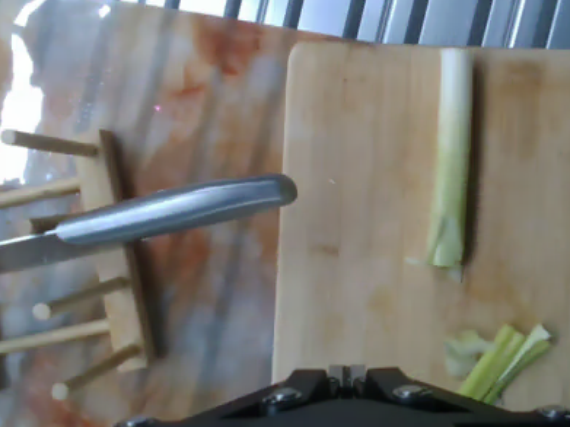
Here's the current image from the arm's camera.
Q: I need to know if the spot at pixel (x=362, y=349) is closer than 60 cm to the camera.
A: yep
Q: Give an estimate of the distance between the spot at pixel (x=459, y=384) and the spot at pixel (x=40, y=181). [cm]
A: 30.0 cm
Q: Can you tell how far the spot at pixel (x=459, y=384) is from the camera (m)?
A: 0.396 m
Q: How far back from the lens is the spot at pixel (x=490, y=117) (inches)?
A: 15.3 in
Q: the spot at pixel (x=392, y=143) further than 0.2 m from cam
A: yep
